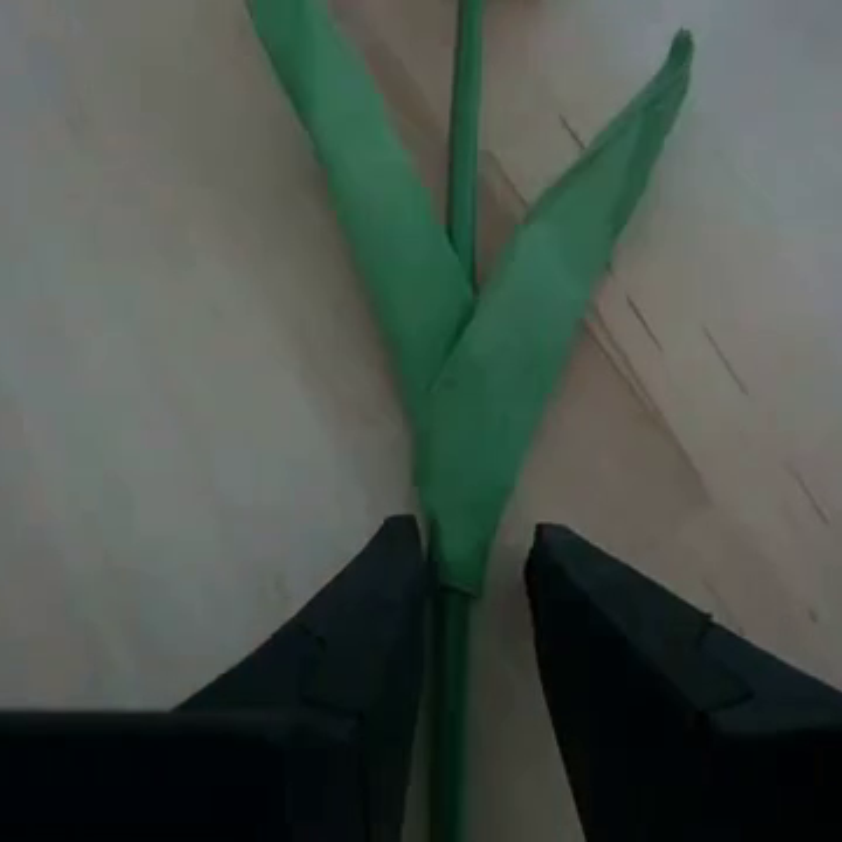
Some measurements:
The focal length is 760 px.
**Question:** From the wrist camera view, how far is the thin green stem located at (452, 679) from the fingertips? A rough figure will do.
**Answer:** 0.02 metres

